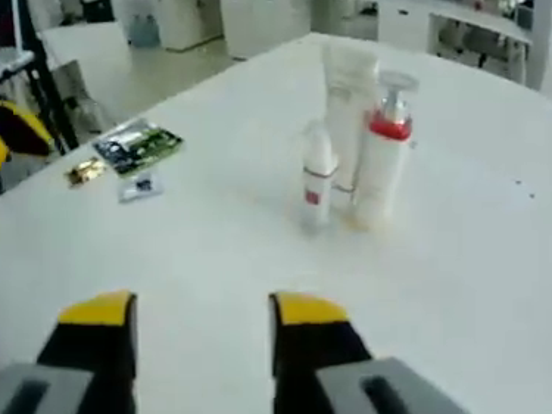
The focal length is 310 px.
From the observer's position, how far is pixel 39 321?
234 mm

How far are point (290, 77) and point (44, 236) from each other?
590mm

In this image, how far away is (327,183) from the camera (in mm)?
292

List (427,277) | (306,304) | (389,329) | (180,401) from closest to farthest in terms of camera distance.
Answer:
(306,304), (180,401), (389,329), (427,277)

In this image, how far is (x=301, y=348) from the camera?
0.088 m

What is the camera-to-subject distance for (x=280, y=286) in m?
0.291

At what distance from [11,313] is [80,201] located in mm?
194

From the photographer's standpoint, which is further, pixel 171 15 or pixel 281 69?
pixel 171 15

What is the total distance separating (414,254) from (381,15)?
2117 millimetres

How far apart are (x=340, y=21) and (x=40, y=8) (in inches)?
183.34

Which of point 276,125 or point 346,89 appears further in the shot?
point 276,125

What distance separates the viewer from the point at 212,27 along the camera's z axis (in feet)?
11.099

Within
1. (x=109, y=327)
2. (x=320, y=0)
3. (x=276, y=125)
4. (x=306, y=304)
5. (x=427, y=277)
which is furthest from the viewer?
(x=320, y=0)

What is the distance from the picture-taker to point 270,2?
7.357 ft

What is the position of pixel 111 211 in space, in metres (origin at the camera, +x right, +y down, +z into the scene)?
(-0.211, 0.011, 0.359)

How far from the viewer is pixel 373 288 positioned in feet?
0.939

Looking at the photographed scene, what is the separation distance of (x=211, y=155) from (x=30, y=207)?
0.969ft

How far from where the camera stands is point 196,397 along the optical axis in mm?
210

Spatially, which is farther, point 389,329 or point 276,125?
point 276,125

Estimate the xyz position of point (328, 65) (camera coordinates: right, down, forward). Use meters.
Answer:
(0.054, -0.127, 0.262)

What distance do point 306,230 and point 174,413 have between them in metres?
0.227

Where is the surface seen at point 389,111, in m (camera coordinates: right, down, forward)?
(0.103, -0.078, 0.250)

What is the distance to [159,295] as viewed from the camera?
278 mm
